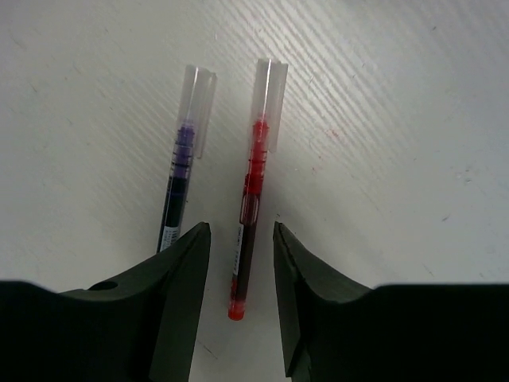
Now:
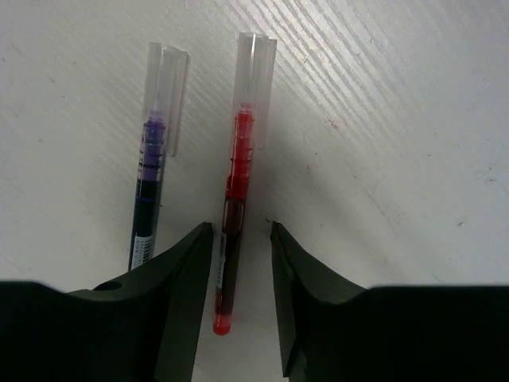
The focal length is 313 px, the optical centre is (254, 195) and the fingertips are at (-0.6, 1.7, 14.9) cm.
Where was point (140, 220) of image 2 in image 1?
[169, 212]
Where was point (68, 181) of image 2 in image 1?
[109, 179]
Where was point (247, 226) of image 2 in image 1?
[261, 218]
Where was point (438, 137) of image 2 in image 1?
[421, 143]
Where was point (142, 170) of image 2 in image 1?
[174, 169]
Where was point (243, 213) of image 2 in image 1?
[258, 207]
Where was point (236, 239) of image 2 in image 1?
[250, 230]
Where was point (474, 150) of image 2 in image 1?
[452, 154]
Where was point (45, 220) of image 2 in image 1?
[86, 213]
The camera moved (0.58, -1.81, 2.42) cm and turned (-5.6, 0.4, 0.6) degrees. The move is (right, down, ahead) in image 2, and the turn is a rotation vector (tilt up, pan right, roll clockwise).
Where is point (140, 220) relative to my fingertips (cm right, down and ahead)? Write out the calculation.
Same point in image 1: (169, 212)
Lens distortion: small
Without the rotation = (169, 212) rotated by (5.6, -0.4, -0.6) degrees = (167, 182)
Shift in y = 182 - 220 = -38 px
Pixels from centre = 182 - 195 = -13 px
Depth = (focal length * move down - pixels from centre * move ahead) / shift = (313 * (-1.81) - (-13) * 2.42) / (-38) = (-566.53 - (-31.46)) / (-38) = -535.07 / (-38) = 14.1 cm
Right of the camera = (x - centre x) * depth / focal length = (140 - 254) * 14.1 / 313 = -5.1 cm
Down from the camera = (y - centre y) * depth / focal length = (220 - 195) * 14.1 / 313 = 1.1 cm
From the fingertips = (right, down, depth) - fingertips = (-5.1, 1.1, 14.1) - (-0.6, 1.7, 14.9) = (-4.5, -0.6, -0.8) cm
Would closing now pinch that exact spot? maybe
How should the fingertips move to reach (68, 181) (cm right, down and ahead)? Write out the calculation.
Same point in image 1: (109, 179)
Lens distortion: small
Without the rotation = (109, 179) rotated by (5.6, -0.4, -0.6) degrees = (105, 150)
Shift in x = 105 - 68 = 37 px
Pixels from centre = 105 - 254 = -149 px
Depth = (focal length * move right - pixels from centre * move ahead) / shift = (313 * 0.58 - (-149) * 2.42) / 37 = (181.54 - (-360.58)) / 37 = 542.12 / 37 = 14.7 cm
Right of the camera ~ -8.9 cm
Down from the camera ~ -0.7 cm
From the fingertips = (right, down, depth) - fingertips = (-8.9, -0.7, 14.7) - (-0.6, 1.7, 14.9) = (-8.3, -2.4, -0.2) cm
Would closing now pinch that exact spot? no
